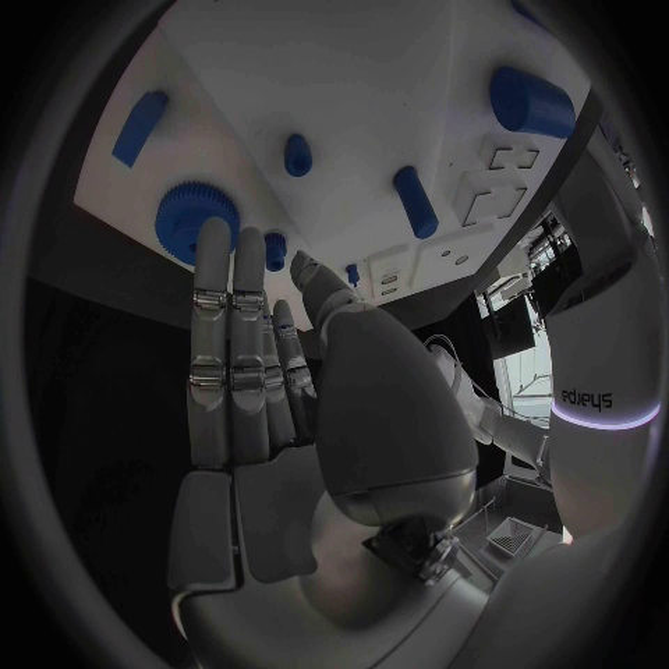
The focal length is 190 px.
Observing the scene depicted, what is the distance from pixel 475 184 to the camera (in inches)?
4.24

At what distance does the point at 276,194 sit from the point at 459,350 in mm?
1788

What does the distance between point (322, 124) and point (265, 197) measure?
5.9 cm

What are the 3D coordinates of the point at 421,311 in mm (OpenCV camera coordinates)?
(259, -52, 493)

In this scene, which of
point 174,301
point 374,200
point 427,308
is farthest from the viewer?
point 427,308

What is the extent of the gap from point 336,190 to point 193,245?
0.333 ft

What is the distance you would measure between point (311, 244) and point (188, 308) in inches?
7.21

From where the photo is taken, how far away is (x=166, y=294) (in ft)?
0.536

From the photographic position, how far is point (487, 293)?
4.468 feet

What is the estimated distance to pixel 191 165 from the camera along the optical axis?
72 millimetres

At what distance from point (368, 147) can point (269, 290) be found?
171 mm

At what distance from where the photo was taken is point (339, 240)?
0.167 m

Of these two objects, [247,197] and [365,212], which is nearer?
[247,197]

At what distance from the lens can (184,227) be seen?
0.087 meters

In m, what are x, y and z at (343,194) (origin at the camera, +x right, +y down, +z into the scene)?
(0.009, -0.073, 0.109)

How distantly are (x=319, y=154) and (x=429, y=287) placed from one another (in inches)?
12.45

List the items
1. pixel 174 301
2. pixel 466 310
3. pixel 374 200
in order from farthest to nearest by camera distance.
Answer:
1. pixel 466 310
2. pixel 174 301
3. pixel 374 200

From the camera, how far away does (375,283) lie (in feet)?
0.826

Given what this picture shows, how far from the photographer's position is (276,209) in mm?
122

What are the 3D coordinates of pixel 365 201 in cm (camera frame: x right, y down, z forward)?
(2.5, -7.4, 11.7)

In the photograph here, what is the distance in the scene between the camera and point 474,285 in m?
0.390

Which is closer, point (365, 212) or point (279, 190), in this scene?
point (279, 190)
